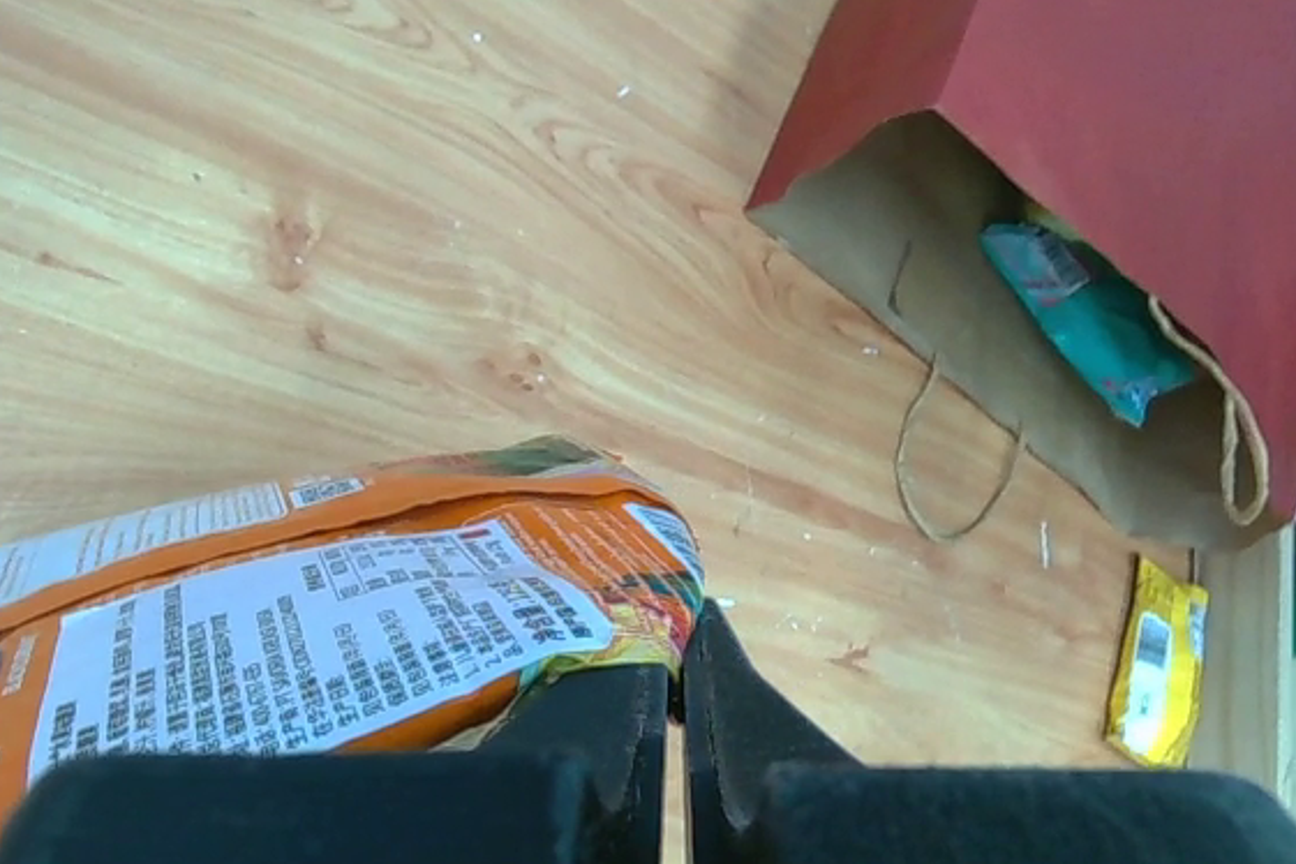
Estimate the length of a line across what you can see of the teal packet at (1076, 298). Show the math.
Physical span ≈ 12.4 cm
Edges: (1008, 224), (1164, 394)
Apparent span = √((1164 - 1008)² + (394 - 224)²) = 231 px
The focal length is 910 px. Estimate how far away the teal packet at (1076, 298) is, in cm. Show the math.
Depth = focal length · physical span / apparent span = 910 · 12.4 / 231 = 48.8 cm
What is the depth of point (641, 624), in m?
0.123
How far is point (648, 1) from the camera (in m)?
0.393
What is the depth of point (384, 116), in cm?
32.1
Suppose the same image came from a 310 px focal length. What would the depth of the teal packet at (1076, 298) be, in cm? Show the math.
Depth = focal length · physical span / apparent span = 310 · 12.4 / 231 = 16.6 cm
